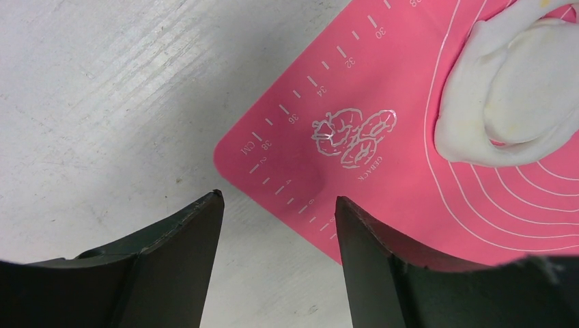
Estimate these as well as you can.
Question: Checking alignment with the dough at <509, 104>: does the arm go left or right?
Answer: right

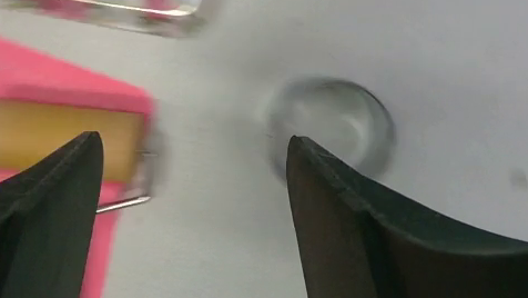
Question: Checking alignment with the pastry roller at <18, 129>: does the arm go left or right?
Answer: left

